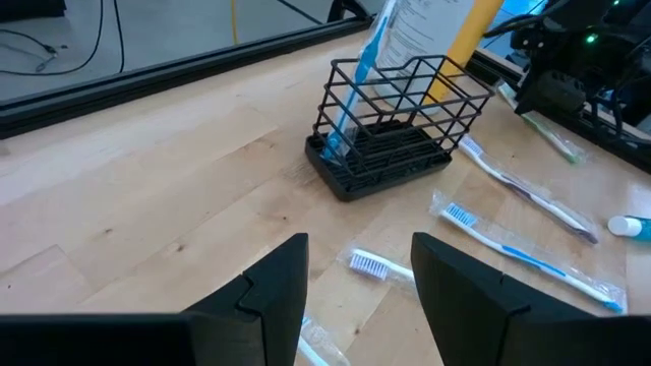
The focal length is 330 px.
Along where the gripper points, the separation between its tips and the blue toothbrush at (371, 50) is 0.20 meters.
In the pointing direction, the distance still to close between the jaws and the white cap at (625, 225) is 0.24 meters.
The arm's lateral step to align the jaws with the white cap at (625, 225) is 0.33 meters right.
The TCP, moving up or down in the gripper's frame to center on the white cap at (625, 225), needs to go 0.11 meters down.
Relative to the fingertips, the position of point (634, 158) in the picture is higher.
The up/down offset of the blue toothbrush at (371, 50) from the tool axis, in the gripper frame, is 0.07 meters up.
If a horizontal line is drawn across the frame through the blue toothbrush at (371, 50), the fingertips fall below it.
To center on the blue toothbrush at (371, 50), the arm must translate right.
